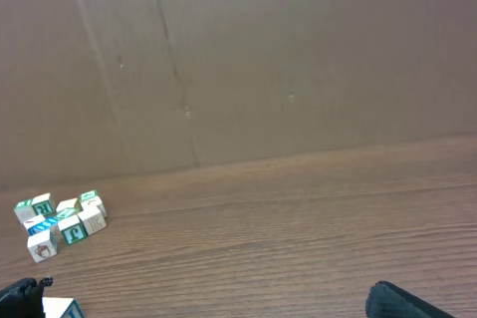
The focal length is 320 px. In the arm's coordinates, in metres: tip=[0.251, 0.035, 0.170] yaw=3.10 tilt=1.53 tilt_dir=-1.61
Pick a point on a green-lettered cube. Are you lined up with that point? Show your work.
Green-lettered cube: at (71, 225)
Going straight down, the gripper lands: below the image
Offset right in the image ≈ -0.249 m
Offset up in the image ≈ 0.327 m
Image right, in the arm's axes = (cos(yaw), sin(yaw)) = (cos(3.10), sin(3.10)) = (-0.999, 0.042)
Image up, in the arm's axes = (-sin(yaw), cos(yaw)) = (-0.042, -0.999)
Move = offset right · image right + offset up · image up = -0.249 · (-0.999, 0.042) + 0.327 · (-0.042, -0.999) = (0.235, -0.337) m
Target = tip + move = (0.251, 0.035) + (0.235, -0.337) = (0.486, -0.302) m
Distance to move = √(0.235² + (-0.337)²) = 0.411 m
Lined up (within 0.02 m)? 0.411 ≥ 0.02, so no
